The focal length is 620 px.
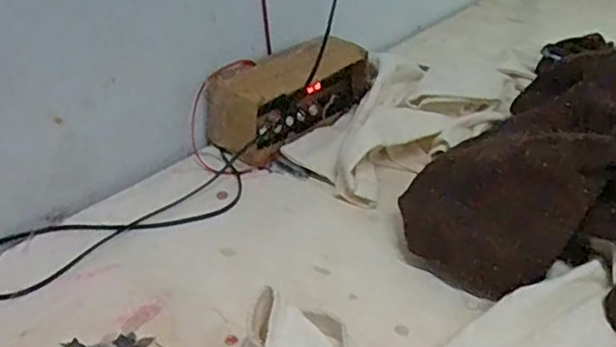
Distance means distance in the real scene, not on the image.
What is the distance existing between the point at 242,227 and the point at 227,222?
0.015 m

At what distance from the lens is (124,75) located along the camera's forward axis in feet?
1.813

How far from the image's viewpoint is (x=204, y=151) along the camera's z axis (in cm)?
64.4

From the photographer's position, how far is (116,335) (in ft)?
1.461

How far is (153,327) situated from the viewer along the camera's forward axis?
453 mm

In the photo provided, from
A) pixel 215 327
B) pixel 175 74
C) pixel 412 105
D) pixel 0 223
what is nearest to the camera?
pixel 215 327

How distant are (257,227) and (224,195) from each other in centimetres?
5.6

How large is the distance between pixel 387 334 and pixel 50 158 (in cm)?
31.8

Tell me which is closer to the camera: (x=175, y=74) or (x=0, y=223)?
(x=0, y=223)

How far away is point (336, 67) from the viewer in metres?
0.658

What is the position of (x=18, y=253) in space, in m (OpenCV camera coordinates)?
(-0.239, 0.066, 0.509)

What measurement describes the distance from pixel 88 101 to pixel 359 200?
0.838 feet

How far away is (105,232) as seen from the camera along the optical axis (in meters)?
0.536

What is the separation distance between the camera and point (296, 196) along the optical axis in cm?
58.4

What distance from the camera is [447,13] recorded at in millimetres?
984

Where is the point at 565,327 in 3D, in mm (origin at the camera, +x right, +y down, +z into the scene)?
(176, 105, 420)

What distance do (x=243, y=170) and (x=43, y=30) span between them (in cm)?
22.6

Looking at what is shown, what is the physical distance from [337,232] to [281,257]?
6.1 centimetres

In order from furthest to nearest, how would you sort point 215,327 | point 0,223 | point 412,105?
point 412,105, point 0,223, point 215,327

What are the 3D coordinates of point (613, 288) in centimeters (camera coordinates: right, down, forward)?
(21.3, 8.0, 43.0)

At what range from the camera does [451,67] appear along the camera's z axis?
68.3 centimetres

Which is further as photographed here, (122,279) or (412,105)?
(412,105)
